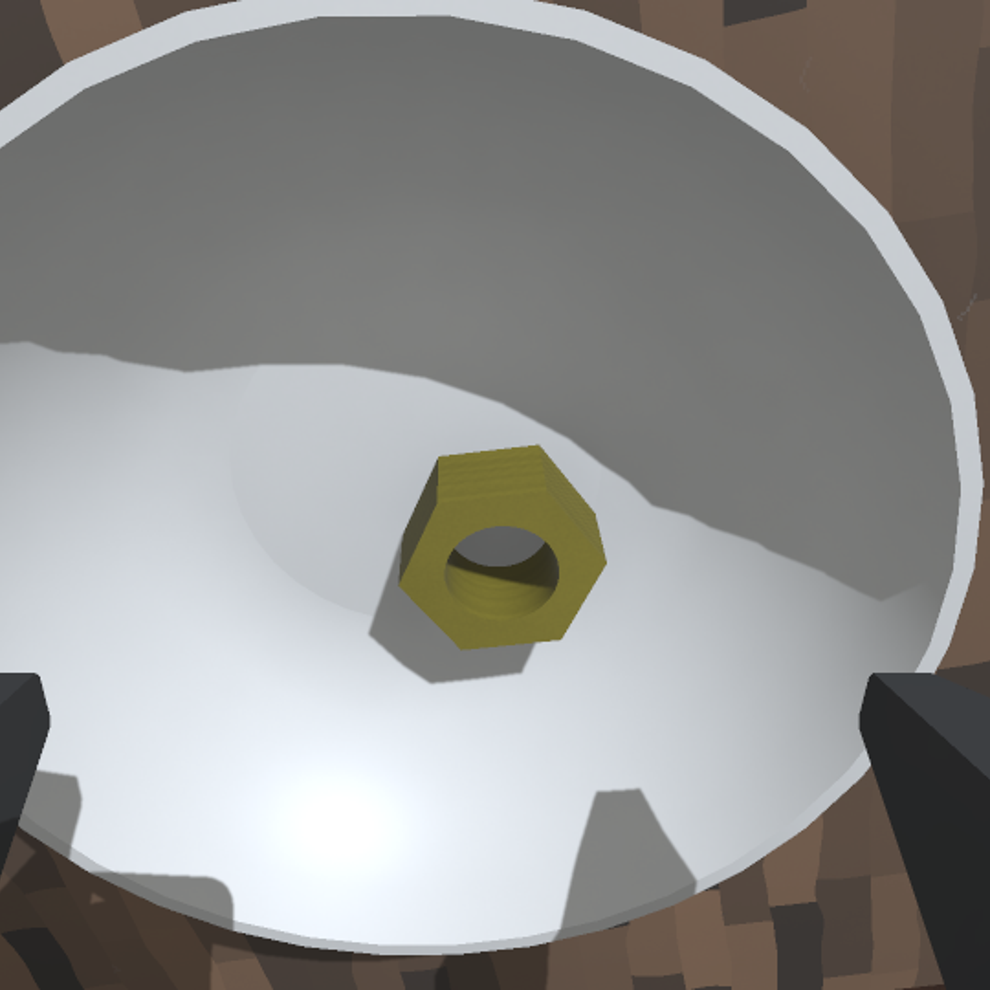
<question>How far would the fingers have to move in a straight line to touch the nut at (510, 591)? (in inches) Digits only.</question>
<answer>2.7</answer>
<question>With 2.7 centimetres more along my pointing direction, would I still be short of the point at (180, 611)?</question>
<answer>Yes</answer>
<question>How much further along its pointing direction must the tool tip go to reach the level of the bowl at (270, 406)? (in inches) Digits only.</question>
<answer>2.7</answer>
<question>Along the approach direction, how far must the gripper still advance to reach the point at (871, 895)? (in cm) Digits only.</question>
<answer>7.8</answer>
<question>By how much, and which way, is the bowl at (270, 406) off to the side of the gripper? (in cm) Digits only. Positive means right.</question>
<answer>-3.3</answer>
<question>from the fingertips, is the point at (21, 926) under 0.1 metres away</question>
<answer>No</answer>
